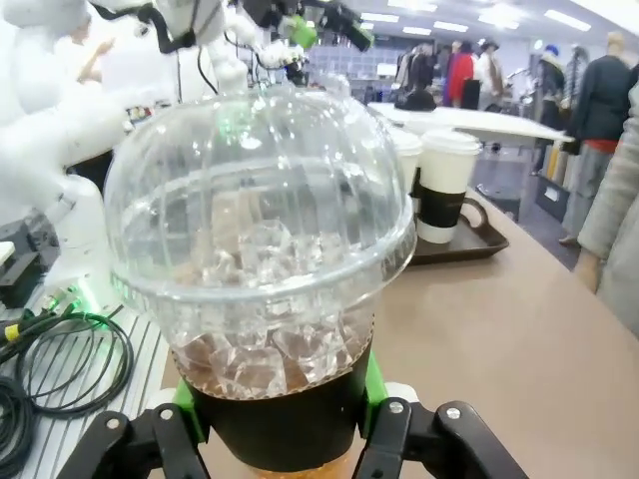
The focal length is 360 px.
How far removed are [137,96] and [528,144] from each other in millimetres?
2431

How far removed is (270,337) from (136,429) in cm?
5.7

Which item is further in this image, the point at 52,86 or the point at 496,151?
the point at 496,151

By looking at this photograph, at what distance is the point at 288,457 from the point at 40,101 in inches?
26.16

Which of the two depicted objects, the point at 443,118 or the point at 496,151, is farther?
the point at 496,151

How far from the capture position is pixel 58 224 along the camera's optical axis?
0.51 metres

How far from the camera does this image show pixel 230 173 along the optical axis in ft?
0.28

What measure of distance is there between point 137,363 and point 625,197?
35.39 inches

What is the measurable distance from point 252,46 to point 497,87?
3900 millimetres

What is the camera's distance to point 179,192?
8.5 cm

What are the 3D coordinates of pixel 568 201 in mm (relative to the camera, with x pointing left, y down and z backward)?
(-2148, -412, -2589)

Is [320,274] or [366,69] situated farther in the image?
[366,69]

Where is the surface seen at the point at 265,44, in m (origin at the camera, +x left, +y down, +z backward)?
(0.361, -1.345, -2.100)

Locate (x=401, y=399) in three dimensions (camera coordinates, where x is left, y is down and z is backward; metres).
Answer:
(-0.028, 0.051, -0.112)

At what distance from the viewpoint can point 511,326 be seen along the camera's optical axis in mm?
396

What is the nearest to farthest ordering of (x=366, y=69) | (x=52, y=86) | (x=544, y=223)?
(x=52, y=86) → (x=544, y=223) → (x=366, y=69)

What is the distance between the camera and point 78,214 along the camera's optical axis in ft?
1.71

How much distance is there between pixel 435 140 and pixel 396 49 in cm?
628.3

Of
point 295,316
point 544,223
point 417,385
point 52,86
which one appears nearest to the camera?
point 295,316

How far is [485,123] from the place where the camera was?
1.81m

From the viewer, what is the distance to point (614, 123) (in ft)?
5.91

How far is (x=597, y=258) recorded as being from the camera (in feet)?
1.84

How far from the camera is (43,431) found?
37.3 cm
